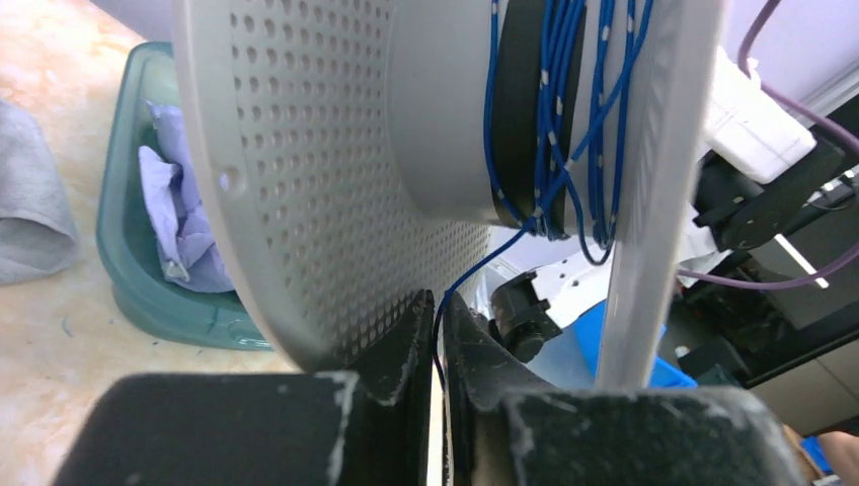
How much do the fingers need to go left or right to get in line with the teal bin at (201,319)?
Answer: Left: 16.3cm.
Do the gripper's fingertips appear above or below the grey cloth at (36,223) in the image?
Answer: Below.
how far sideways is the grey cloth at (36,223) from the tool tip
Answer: Left: 30.3cm.
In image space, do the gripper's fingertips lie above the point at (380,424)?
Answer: Yes.
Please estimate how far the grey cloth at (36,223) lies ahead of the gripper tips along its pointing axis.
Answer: Approx. 14.0cm.
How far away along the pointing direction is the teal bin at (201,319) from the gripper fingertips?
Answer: Approx. 7.2cm.
